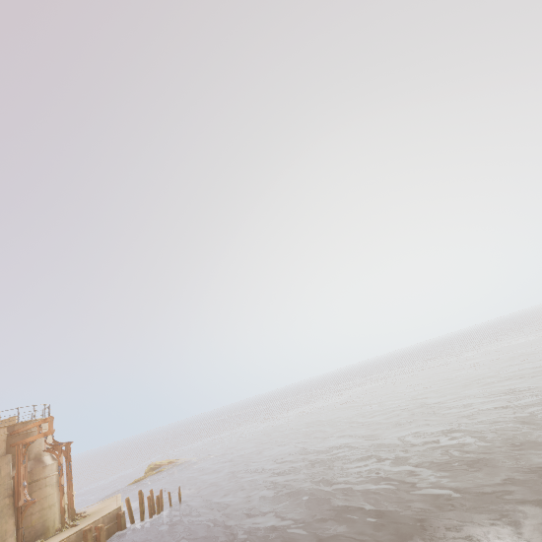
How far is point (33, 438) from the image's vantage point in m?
19.6

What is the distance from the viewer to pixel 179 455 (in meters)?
64.6

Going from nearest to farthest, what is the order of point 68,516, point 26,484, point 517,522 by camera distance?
point 517,522
point 26,484
point 68,516

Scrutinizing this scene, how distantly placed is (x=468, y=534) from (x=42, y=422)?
2276 cm

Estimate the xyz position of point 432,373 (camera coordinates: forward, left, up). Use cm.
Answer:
(6580, -3249, -2090)

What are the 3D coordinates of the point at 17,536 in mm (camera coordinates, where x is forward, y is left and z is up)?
(18403, 14816, -15476)

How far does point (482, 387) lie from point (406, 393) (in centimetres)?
1519

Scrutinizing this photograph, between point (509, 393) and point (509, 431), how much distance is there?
1164cm

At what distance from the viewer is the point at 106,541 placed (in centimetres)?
2052

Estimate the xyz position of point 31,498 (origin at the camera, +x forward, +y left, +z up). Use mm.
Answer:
(19651, 15002, -14174)

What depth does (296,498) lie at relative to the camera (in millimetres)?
20751

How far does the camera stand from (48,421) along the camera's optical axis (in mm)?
19497

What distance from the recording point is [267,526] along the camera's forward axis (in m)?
17.8

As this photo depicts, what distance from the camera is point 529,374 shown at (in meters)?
35.3

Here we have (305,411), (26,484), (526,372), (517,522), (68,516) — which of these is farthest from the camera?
(305,411)

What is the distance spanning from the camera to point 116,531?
70.0 feet

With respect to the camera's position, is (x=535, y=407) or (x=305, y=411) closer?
(x=535, y=407)

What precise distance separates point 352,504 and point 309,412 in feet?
174

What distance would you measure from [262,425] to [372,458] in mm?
53513

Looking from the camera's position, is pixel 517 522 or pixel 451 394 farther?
pixel 451 394

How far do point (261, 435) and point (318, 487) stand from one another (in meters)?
37.9

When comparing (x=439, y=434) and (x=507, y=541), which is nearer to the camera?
(x=507, y=541)

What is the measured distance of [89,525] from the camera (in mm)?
19862
